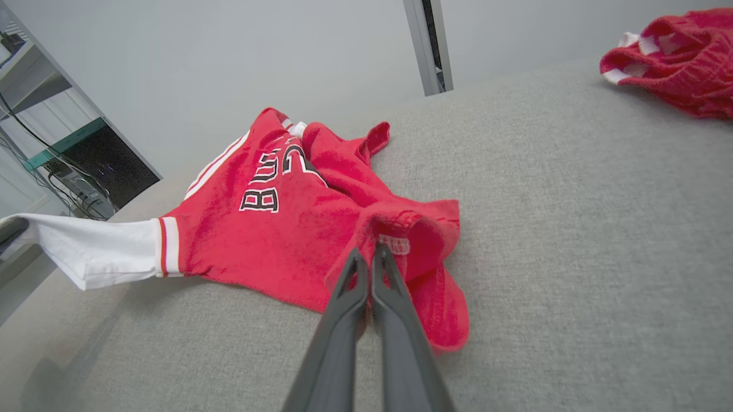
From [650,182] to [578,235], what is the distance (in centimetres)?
5.9

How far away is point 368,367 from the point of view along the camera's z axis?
141 mm

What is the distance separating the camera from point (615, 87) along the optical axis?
0.791ft

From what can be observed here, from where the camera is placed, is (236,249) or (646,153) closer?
(646,153)

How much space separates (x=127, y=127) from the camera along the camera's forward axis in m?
0.901

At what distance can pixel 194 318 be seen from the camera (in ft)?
0.698

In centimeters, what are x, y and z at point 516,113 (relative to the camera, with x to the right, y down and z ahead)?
(14.0, -8.5, 26.1)

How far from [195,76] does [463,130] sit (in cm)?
76.2

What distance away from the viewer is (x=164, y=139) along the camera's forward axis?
912mm

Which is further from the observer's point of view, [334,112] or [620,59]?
[334,112]

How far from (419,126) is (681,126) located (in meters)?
0.203

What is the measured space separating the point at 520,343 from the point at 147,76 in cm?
100.8

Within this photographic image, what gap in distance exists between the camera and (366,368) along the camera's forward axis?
0.140 m

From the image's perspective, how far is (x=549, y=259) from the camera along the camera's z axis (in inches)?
5.72

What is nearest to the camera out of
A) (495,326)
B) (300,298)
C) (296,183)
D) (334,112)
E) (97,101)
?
(495,326)

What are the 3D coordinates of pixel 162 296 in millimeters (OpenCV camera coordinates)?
(-175, 79, 246)

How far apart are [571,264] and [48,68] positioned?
1.344 m

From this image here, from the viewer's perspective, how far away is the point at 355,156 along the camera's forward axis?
0.230 meters

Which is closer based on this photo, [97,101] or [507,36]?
[507,36]

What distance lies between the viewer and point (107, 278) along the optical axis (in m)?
0.207

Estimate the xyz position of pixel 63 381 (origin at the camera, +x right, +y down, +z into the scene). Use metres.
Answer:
(-0.252, 0.148, 0.225)

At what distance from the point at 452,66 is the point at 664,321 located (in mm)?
630

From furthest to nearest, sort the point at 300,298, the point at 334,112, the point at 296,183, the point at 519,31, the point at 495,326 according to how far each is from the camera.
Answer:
the point at 334,112 → the point at 519,31 → the point at 296,183 → the point at 300,298 → the point at 495,326
